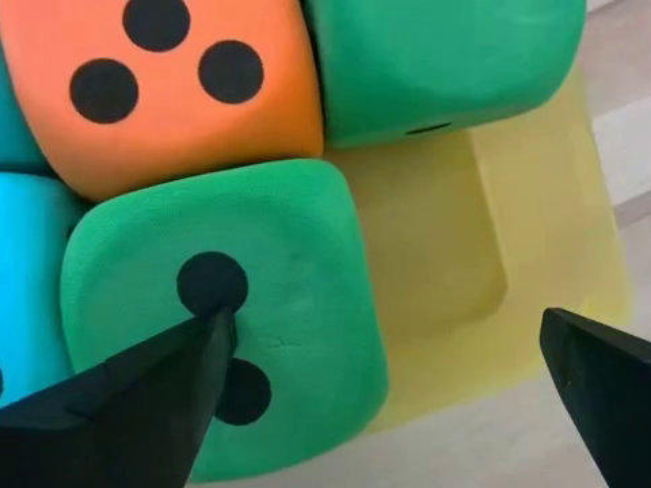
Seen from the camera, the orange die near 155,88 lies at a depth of eleven centimetres.
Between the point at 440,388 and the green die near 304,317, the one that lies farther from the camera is the point at 440,388.
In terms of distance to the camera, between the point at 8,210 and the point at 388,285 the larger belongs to the point at 388,285.
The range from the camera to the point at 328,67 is twelve centimetres.
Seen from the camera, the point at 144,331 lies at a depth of ten centimetres.
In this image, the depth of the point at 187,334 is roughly nine centimetres.
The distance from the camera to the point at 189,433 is nine centimetres.
